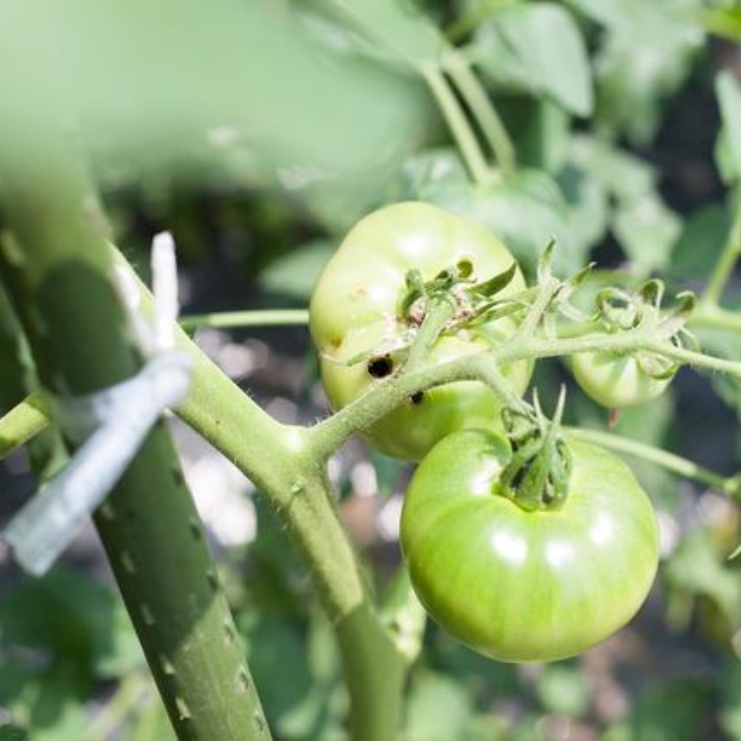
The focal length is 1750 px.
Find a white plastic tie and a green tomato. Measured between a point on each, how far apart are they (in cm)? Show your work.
White plastic tie: pixel (108, 424), depth ~ 33.0 cm
Green tomato: pixel (377, 321), depth ~ 42.6 cm
Gap in the image plane ~ 5.5 cm
Depth gap = 42.6 - 33.0 = 9.6 cm
Total distance = sqrt(gap in the image plane**2 + depth gap**2) = sqrt(5.5**2 + 9.6**2) = 11.1 cm
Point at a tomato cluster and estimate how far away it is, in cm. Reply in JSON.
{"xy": [471, 453], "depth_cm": 40.4}
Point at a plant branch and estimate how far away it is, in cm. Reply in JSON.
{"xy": [481, 370], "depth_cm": 37.7}
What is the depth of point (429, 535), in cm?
40.2
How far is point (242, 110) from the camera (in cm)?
22.2
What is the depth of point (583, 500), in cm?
40.2
